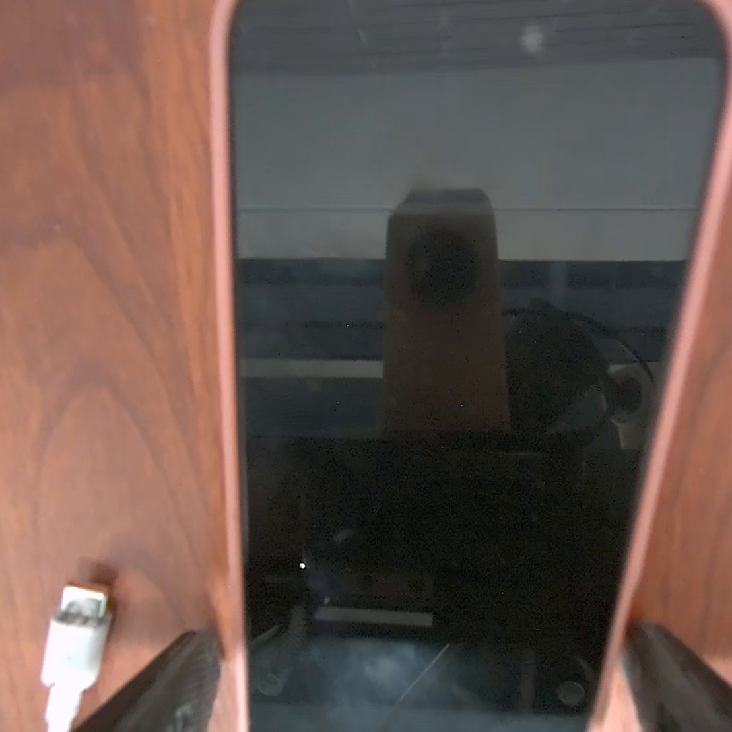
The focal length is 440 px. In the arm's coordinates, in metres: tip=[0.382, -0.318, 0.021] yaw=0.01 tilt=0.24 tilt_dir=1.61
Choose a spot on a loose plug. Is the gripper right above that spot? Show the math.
Loose plug: at (77, 621)
Going straight down, the gripper lands at: (428, 638)
Offset right in the image ≈ -0.077 m
Offset up in the image ≈ 0.002 m
Image right, in the arm's axes = (cos(yaw), sin(yaw)) = (cos(0.01), sin(0.01)) = (1.000, 0.010)
Image up, in the arm's axes = (-sin(yaw), cos(yaw)) = (-0.010, 1.000)
Move = offset right × image right + offset up × image up = -0.077 × (1.000, 0.010) + 0.002 × (-0.010, 1.000) = (-0.077, 0.001) m
New position = tip + move = (0.382, -0.318) + (-0.077, 0.001) = (0.305, -0.317) m
Distance to move = √((-0.077)² + 0.001²) = 0.077 m
Lined up (within 0.02 m)? 0.077 ≥ 0.02, so no
